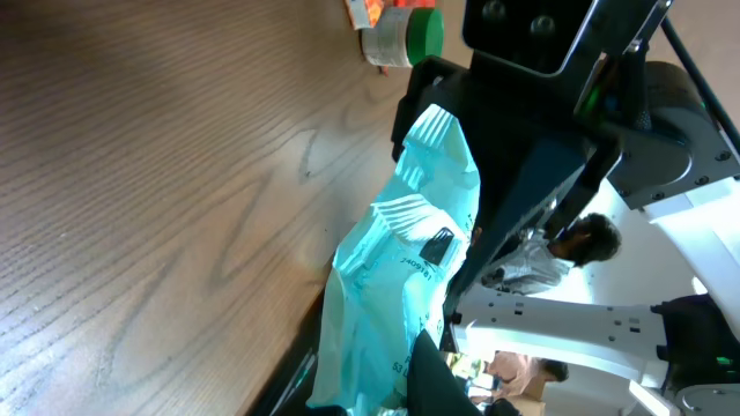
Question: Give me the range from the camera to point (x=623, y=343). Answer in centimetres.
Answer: Around 35.5 centimetres

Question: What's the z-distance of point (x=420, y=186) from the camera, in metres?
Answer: Around 0.098 metres

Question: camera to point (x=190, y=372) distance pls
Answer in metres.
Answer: Around 0.284 metres

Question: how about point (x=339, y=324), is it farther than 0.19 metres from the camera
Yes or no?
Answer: No

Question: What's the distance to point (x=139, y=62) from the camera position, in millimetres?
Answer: Around 209 millimetres

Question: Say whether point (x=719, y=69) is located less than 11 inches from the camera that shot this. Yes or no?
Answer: No

